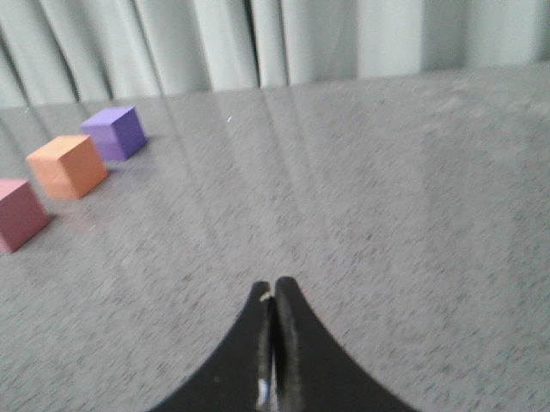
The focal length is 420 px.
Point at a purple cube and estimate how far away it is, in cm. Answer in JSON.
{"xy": [115, 130], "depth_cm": 62.5}
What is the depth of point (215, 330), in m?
0.317
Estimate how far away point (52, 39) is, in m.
0.910
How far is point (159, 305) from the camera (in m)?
0.356
